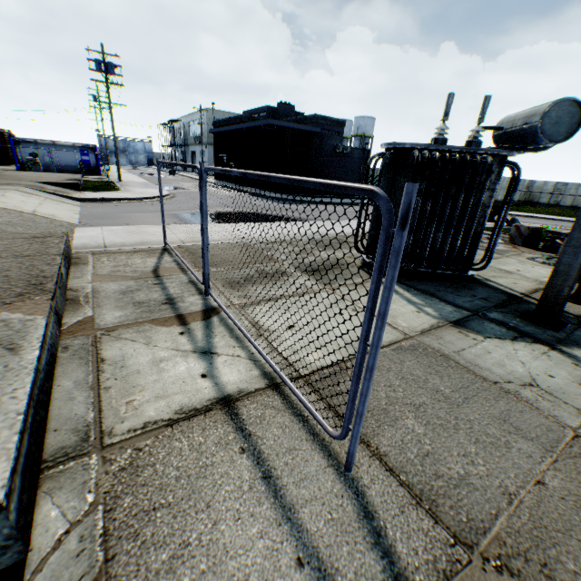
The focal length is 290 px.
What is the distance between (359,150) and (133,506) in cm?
3491

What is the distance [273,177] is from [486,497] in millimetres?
3164

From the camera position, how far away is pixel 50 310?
3416 millimetres

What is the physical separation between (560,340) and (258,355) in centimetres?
494

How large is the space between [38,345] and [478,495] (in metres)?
4.06

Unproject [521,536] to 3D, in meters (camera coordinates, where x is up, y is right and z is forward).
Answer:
(-1.72, 1.62, 2.04)

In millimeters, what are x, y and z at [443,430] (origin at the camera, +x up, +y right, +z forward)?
(-1373, 1497, 2844)

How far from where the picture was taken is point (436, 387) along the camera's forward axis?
135 inches

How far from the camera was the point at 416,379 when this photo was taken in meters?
3.53

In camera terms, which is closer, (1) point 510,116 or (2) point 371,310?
(2) point 371,310

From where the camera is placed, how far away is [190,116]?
175 feet

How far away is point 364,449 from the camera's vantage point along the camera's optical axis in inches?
101

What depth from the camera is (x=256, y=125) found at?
26.2 m

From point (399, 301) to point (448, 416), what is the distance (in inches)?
116

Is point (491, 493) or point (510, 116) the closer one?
point (491, 493)

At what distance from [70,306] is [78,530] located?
11.9 ft

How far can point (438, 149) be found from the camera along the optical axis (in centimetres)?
629

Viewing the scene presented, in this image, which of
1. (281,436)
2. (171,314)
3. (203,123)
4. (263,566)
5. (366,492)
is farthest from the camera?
(203,123)

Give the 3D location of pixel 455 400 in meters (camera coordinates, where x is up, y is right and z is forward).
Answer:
(-1.23, 1.84, 3.25)

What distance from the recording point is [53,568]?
1.68m

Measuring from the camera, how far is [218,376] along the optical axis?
10.9 ft

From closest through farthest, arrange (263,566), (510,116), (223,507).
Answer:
(263,566)
(223,507)
(510,116)

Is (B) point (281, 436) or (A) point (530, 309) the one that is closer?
(B) point (281, 436)
